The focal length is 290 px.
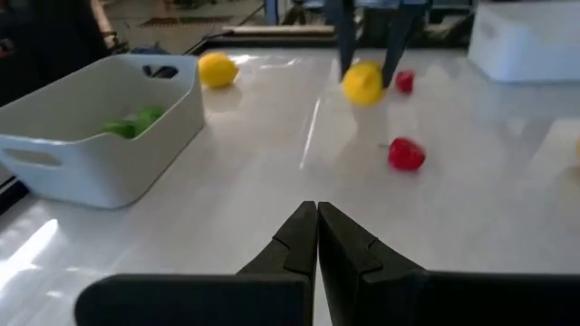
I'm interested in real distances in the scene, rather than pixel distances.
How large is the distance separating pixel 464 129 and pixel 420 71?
180 mm

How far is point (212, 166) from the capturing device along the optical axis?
1.040 ft

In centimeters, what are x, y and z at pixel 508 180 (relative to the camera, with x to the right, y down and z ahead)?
(20.4, 1.4, 27.3)

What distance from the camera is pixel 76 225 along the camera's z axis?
0.26 metres

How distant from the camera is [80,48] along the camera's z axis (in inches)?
96.65

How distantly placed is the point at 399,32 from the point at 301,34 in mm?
416

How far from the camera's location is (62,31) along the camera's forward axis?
2317 millimetres

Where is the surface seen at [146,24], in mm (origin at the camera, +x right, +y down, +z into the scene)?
(-2017, -1951, 4030)

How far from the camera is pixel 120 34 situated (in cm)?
361.9

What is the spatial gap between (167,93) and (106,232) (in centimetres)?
20.2

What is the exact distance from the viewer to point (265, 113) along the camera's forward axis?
403 mm

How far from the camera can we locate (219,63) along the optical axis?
0.46 m

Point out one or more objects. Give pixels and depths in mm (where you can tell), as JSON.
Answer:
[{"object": "yellow lemon", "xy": [362, 83], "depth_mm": 296}, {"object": "grey basket", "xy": [100, 127]}]

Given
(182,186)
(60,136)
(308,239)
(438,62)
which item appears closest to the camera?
(308,239)

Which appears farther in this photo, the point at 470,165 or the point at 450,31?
the point at 450,31

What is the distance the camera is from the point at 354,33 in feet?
1.01

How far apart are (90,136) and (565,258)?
0.48 meters

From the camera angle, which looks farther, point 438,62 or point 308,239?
point 438,62
